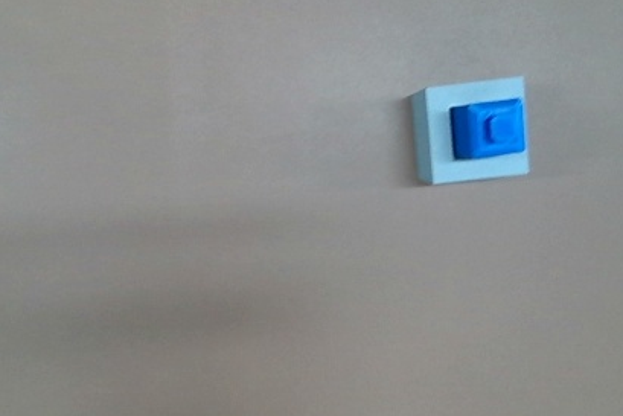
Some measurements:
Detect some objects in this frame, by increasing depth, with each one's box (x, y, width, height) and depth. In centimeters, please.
- blue plastic brick: [413, 78, 117, 106], 53.2 cm
- light blue square block: [413, 78, 117, 106], 55.8 cm

